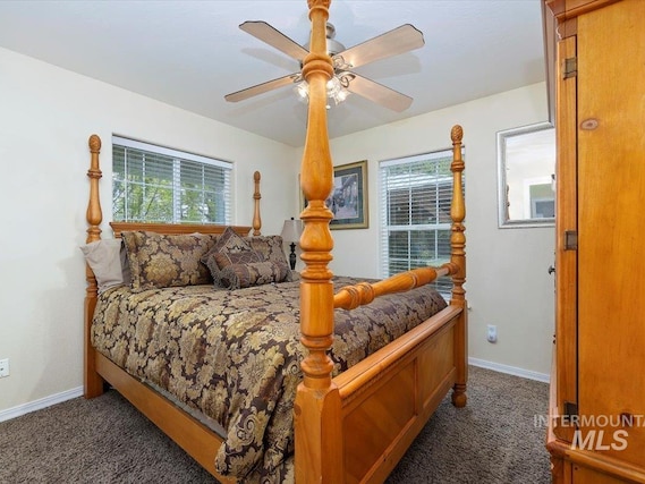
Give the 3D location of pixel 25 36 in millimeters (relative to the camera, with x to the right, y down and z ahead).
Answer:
(-1859, -1282, 1894)

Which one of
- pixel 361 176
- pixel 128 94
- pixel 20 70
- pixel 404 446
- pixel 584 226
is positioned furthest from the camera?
pixel 361 176

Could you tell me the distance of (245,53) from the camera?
2129 millimetres

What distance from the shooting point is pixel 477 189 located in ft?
9.60

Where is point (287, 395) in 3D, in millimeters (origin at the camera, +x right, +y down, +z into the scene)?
(-116, 497, 1018)

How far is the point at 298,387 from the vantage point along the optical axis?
97 centimetres

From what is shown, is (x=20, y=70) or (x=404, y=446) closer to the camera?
(x=404, y=446)

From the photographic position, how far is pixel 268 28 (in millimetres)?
1372

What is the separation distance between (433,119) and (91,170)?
120 inches

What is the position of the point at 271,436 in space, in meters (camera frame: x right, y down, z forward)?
(-0.17, 0.63, 1.01)

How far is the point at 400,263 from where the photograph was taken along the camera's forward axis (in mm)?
3464

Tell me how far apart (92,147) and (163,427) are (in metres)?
2.08

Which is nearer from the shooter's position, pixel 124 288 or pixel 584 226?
pixel 584 226

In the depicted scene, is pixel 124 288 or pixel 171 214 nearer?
pixel 124 288

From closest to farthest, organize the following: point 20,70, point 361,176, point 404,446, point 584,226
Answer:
1. point 584,226
2. point 404,446
3. point 20,70
4. point 361,176

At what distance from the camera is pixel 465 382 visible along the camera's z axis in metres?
2.21

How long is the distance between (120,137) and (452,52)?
8.83ft

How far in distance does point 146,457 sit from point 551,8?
8.05 ft

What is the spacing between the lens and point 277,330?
119 cm

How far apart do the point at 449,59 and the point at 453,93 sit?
21.9 inches

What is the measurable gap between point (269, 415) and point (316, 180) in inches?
29.7

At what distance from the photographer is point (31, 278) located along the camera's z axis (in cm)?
210

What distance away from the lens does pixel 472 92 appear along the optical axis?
2.75m
